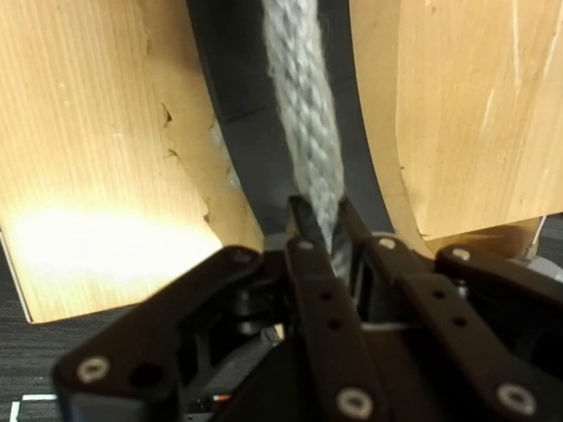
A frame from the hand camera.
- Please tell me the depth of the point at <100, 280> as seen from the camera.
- 10.9 in.
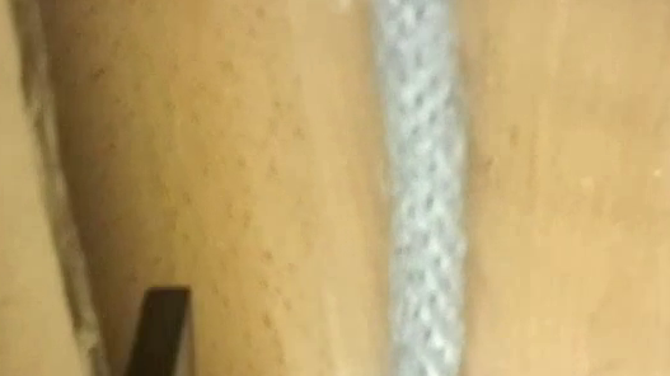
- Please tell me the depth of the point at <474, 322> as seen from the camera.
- 8.8 in.
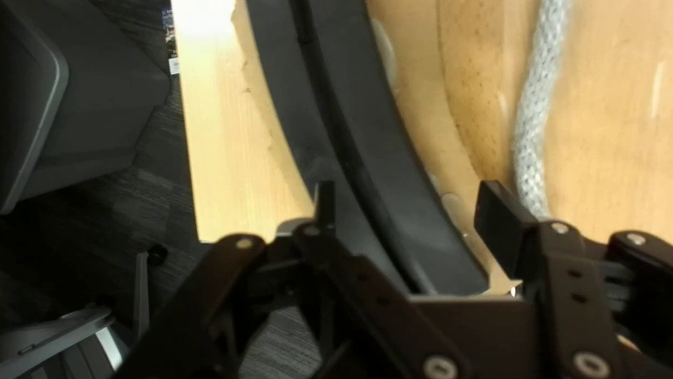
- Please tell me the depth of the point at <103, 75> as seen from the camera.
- 44.3 in.
